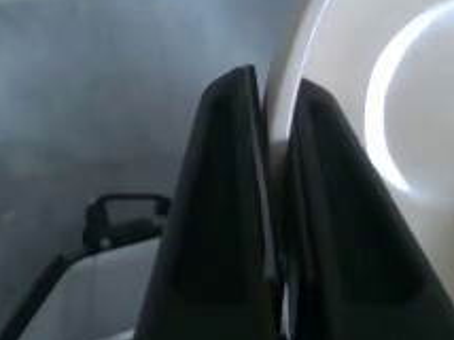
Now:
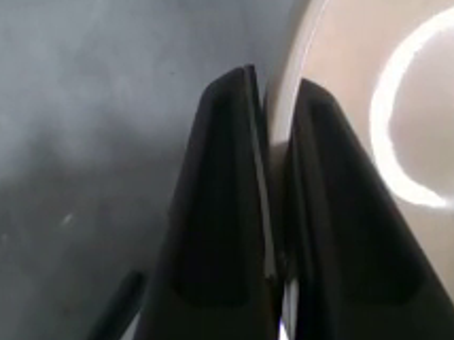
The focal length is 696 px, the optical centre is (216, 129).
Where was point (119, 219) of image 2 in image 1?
[55, 217]
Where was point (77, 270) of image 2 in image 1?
[19, 257]
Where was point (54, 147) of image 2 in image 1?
[3, 157]
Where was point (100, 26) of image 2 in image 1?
[44, 61]
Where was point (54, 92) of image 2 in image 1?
[4, 114]
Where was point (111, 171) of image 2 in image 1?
[49, 178]
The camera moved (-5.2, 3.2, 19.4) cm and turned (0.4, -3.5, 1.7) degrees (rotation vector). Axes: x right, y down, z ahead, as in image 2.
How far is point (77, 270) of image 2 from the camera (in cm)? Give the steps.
Same point in image 1: (19, 257)
Lens distortion: small
Corrected for the turn = (19, 257) rotated by (-0.4, 3.5, -1.7) degrees = (68, 265)
Shift in x = 68 - 77 = -9 px, too small to triangulate
Depth ≈ 72.9 cm
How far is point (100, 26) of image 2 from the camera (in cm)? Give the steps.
Same point in image 1: (44, 61)
Lens distortion: small
Corrected for the turn = (44, 61) rotated by (-0.4, 3.5, -1.7) degrees = (87, 71)
Shift in y = 71 - 26 = 45 px
Pixels from centre = 71 - 129 = -58 px
Depth = (focal length · move down - pixels from centre · move ahead) / shift = (696 · 3.2 - (-58) · 19.4) / 45 = (2227.2 - (-1125.2)) / 45 = 3352.4 / 45 = 74.5 cm
